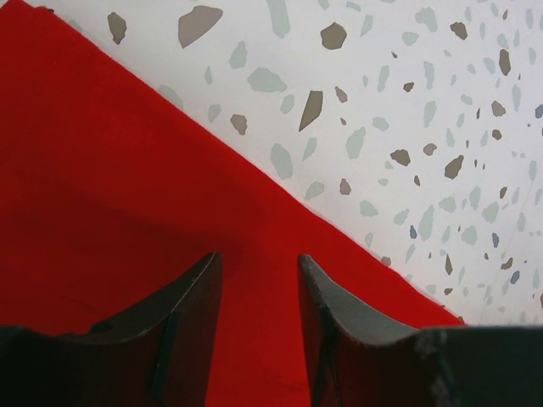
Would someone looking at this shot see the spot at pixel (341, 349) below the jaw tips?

Yes.

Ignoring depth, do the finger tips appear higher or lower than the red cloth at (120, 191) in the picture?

The finger tips are lower in the picture.

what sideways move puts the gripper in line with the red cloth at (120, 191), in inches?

Estimate: 2.4 in left.

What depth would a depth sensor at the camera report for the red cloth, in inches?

Depth: 5.7 in.

